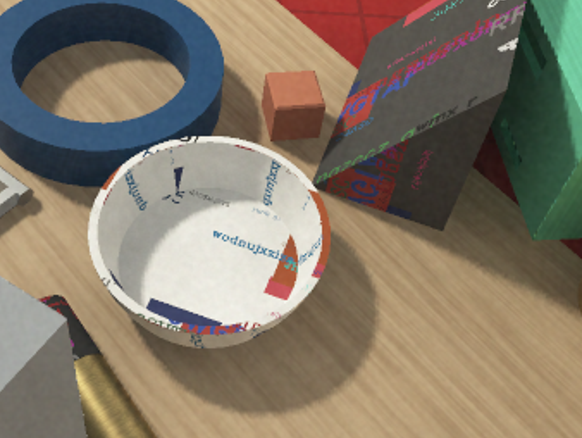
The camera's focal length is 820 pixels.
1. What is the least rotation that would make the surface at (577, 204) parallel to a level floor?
90°
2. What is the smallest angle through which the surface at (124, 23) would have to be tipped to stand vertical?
0°
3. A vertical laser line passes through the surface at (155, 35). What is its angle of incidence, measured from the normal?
90°
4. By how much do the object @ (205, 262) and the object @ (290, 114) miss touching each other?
2.6 centimetres
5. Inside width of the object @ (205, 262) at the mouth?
8.5 centimetres
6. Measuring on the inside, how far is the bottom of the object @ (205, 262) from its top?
2.3 centimetres
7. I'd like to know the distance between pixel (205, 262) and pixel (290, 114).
7.9 centimetres
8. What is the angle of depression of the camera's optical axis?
54°
